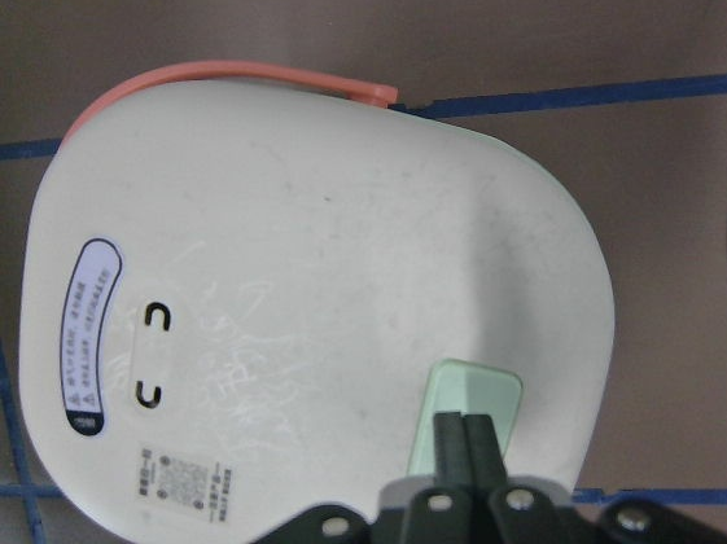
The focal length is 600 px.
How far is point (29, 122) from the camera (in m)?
0.373
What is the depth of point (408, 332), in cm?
16.5
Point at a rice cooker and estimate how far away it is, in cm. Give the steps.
Location: (325, 310)
Edges: (21, 304), (613, 304)
Span in the image = 613 − 21 = 592 px
Physical span ≈ 17.8 cm
Depth = focal length × physical span / span in the image = 600 × 17.8 / 592 = 18.0 cm
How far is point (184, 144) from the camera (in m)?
0.168
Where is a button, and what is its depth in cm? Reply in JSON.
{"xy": [487, 389], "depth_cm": 16.5}
